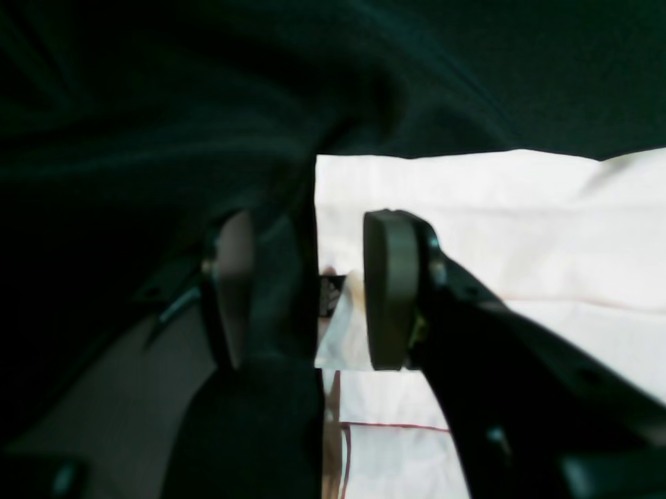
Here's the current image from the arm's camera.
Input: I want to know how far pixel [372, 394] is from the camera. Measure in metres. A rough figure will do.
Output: 0.18 m.
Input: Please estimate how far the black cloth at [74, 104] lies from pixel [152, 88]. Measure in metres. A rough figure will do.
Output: 0.04 m.
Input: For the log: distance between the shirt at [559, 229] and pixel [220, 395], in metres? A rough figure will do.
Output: 0.18 m.
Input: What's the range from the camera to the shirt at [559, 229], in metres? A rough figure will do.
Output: 0.18 m.
